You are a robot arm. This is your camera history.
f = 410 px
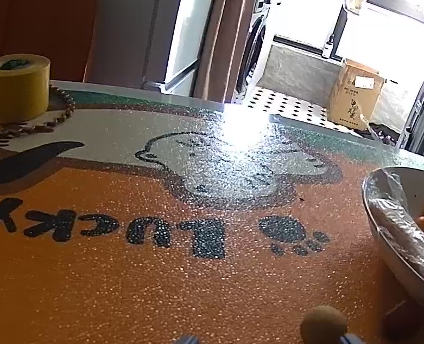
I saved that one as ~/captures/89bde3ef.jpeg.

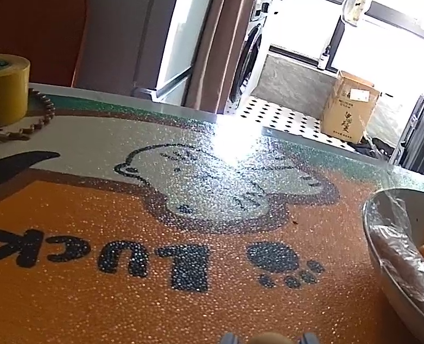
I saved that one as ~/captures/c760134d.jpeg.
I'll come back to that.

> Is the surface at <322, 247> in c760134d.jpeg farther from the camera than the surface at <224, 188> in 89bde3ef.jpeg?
No.
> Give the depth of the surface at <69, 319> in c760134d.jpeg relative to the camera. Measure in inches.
About 7.1 in.
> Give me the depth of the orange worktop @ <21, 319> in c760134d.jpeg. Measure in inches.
About 6.8 in.
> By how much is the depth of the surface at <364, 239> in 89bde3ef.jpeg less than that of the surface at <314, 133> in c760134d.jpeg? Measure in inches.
92.8 in.
